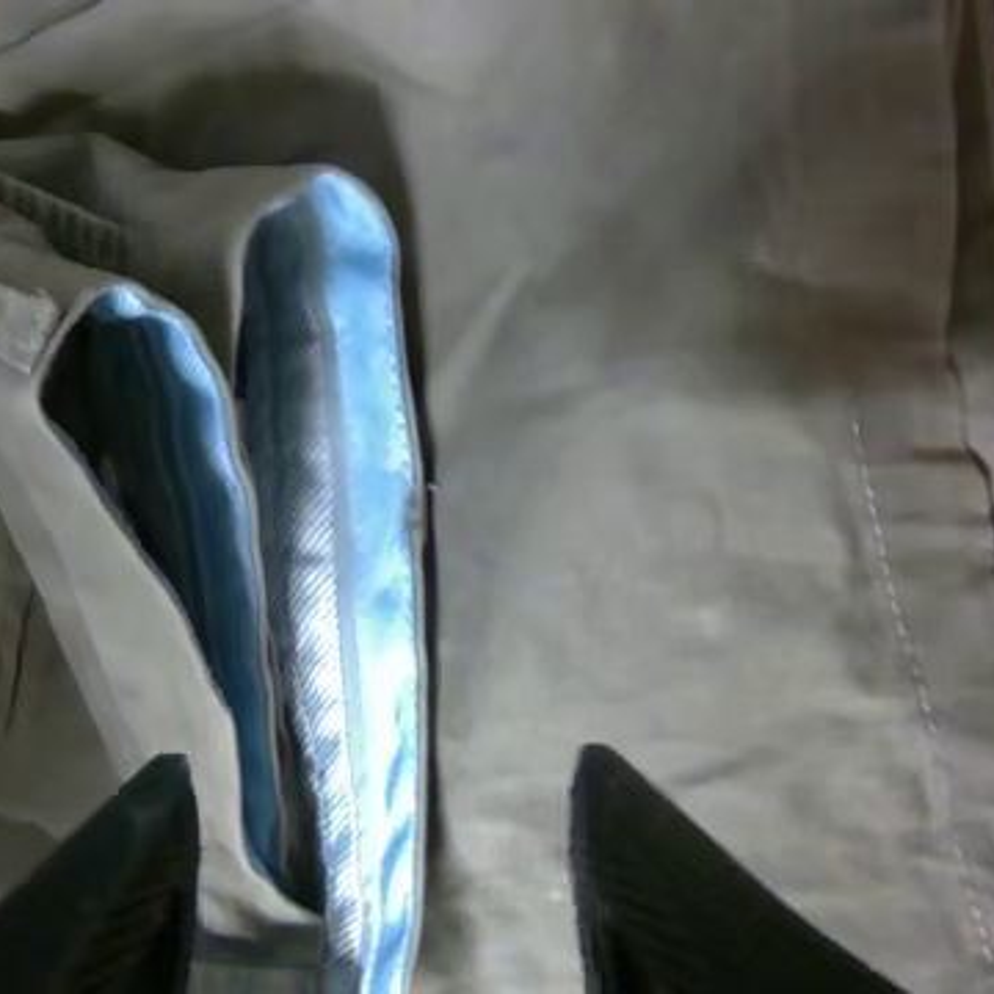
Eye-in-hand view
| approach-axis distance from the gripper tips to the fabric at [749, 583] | 6 cm |
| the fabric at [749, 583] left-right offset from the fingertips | Right 7 cm |
